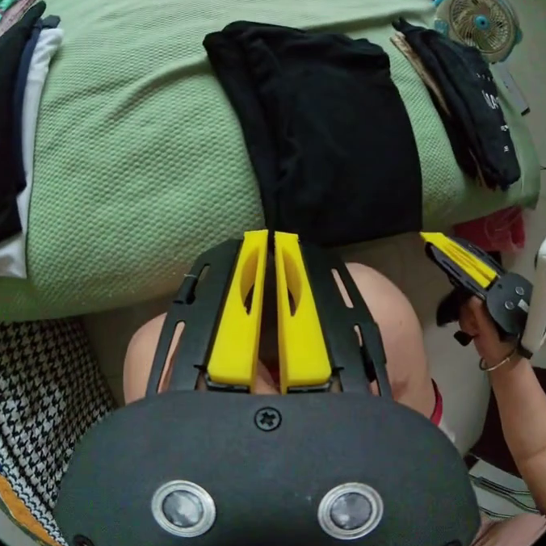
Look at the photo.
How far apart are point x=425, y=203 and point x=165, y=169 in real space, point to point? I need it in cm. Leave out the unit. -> 41.4
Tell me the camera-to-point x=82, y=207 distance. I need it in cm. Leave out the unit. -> 21.7
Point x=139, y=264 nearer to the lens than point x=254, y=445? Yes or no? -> No.
